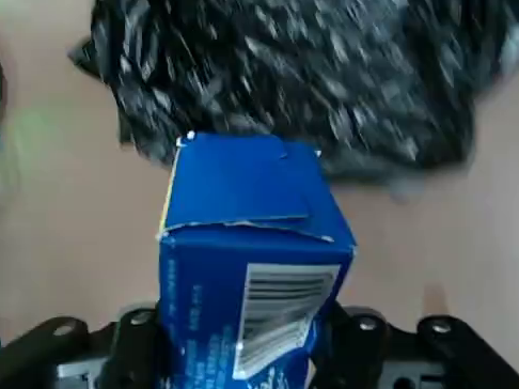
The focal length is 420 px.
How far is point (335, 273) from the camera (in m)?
0.096
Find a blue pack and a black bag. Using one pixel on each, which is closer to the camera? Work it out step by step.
Blue pack: at (256, 243), depth: about 9.0 cm
Black bag: at (342, 19), depth: about 33.9 cm
Depths: 9.0 < 33.9
Closer to the camera: blue pack
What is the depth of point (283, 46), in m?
0.366
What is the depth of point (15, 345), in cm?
9.7
